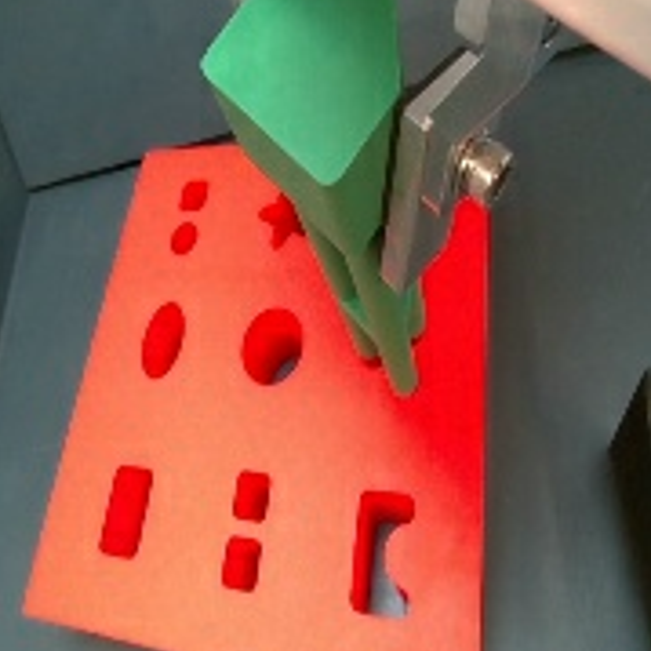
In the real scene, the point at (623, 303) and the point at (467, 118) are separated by 10.3 in, point to point.
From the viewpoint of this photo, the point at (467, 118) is 4.3 in away.
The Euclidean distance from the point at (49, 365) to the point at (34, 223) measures 4.3 in.
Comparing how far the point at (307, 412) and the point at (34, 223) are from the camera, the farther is the point at (34, 223).
